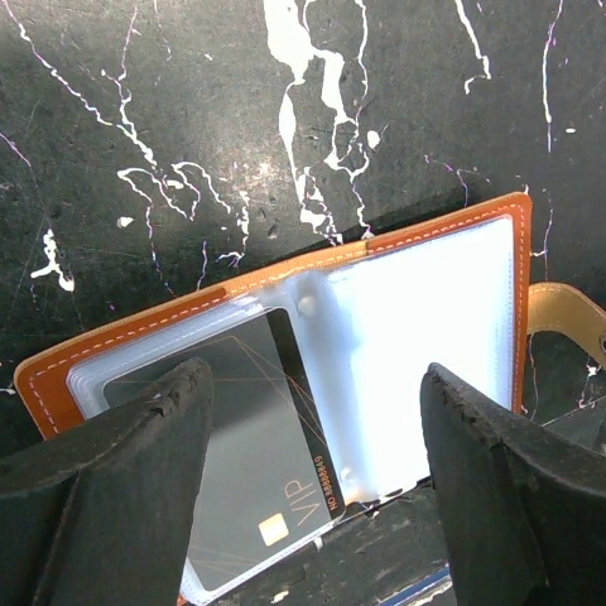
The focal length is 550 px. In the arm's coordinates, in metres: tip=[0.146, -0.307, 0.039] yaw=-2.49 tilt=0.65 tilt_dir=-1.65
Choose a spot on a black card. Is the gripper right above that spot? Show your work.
Black card: pixel (270, 498)
Going straight down, the gripper lands at: (294, 353)
Offset right in the image ≈ -0.009 m
Offset up in the image ≈ -0.050 m
Image right, in the arm's axes = (cos(yaw), sin(yaw)) = (cos(-2.49), sin(-2.49)) = (-0.795, -0.606)
Image up, in the arm's axes = (-sin(yaw), cos(yaw)) = (0.606, -0.795)
Move = offset right · image right + offset up · image up = -0.009 · (-0.795, -0.606) + (-0.050) · (0.606, -0.795) = (-0.023, 0.045) m
Target = tip + move = (0.146, -0.307) + (-0.023, 0.045) = (0.123, -0.262) m
Length of the move = √((-0.023)² + 0.045²) = 0.051 m
Lined up (within 0.02 m)? 0.051 ≥ 0.02, so no
